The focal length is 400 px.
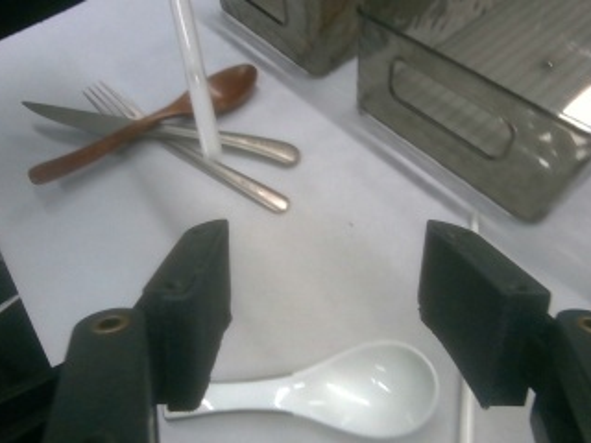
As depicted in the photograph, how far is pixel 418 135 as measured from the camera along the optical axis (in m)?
0.265

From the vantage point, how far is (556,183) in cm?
20.5

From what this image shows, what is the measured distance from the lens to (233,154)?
292 mm

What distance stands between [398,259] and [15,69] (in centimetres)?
39.0

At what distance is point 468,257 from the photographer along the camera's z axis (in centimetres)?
8.1

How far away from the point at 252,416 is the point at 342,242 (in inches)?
4.28

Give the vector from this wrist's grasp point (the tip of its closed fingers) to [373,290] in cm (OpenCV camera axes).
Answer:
(3.7, 3.3, 11.6)

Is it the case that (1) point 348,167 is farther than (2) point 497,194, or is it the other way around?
(1) point 348,167

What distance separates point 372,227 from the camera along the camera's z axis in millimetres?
249

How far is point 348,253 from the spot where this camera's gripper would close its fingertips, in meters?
0.132

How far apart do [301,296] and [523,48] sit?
26.3cm

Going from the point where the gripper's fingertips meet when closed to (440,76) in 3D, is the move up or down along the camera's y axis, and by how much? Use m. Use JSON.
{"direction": "up", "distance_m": 0.085}

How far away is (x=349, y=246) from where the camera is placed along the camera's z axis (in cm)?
24.4

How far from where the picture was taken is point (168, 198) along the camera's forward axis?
277 mm

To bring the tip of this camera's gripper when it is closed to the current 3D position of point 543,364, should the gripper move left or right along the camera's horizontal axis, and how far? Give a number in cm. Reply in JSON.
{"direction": "right", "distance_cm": 3.4}

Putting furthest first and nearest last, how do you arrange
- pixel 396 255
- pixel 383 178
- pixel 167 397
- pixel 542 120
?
pixel 383 178
pixel 396 255
pixel 542 120
pixel 167 397

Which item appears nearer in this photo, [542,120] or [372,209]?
[542,120]

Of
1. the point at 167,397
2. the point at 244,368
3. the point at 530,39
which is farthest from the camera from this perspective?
the point at 530,39

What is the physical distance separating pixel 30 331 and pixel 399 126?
0.306 m

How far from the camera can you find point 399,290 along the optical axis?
22.7cm

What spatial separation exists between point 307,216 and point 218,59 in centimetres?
18.3

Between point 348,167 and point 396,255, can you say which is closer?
point 396,255

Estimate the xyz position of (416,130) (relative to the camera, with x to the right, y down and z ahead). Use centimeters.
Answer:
(7.9, -6.0, 26.3)

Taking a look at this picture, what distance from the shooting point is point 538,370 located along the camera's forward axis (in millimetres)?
69

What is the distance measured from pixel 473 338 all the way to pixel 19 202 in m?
0.320

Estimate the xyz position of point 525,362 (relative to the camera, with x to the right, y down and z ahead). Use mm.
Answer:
(41, 25, 72)

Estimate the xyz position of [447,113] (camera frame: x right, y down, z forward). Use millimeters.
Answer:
(108, -77, 287)
